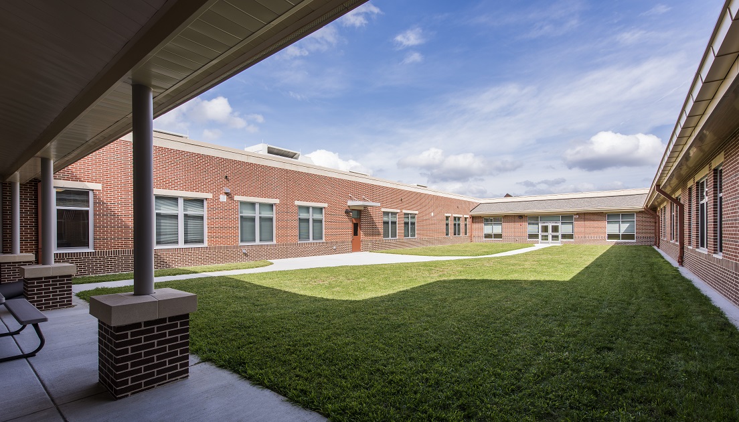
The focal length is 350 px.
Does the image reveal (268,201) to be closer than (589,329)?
No

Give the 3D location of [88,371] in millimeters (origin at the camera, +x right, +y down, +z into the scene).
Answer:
(-3180, 1811, 3963)

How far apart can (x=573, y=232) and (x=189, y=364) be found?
34560 millimetres

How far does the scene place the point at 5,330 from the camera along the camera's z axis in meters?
5.49

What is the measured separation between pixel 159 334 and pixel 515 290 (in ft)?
25.5

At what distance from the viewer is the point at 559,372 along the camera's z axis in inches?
149

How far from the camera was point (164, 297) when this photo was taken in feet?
11.9

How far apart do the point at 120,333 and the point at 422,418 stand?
288 cm

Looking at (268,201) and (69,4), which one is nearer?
(69,4)

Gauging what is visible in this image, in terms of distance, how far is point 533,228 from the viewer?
34.4 meters

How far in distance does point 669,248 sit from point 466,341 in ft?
64.1

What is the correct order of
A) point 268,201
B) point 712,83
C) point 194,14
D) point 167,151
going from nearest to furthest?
point 194,14, point 712,83, point 167,151, point 268,201

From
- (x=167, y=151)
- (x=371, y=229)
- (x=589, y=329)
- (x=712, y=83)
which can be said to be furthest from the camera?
(x=371, y=229)

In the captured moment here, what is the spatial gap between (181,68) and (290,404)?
3362 mm

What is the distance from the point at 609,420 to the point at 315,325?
3950 millimetres

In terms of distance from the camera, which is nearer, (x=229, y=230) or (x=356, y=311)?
(x=356, y=311)

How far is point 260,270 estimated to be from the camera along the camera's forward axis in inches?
499

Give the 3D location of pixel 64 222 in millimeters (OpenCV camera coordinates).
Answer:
(-9488, 344, 10914)

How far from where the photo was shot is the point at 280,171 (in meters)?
17.1

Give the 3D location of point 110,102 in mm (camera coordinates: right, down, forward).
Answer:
(-3103, -1305, 4207)

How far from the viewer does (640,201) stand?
29.3 metres

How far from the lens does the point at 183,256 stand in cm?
1354

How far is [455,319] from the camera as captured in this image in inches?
235
